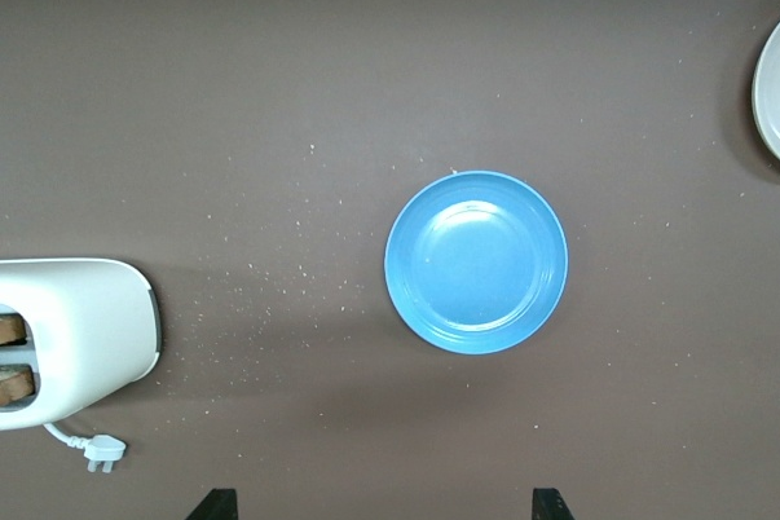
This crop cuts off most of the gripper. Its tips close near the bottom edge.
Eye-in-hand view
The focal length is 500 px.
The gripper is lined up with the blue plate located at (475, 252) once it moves 7.3 cm right and 9.1 cm up.
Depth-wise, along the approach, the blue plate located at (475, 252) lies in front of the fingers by 40.3 cm.
